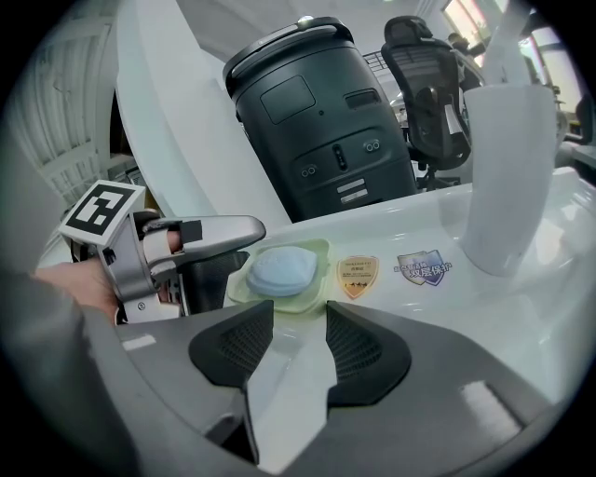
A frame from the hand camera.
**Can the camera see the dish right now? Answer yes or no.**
yes

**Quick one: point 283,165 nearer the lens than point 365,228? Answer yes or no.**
no

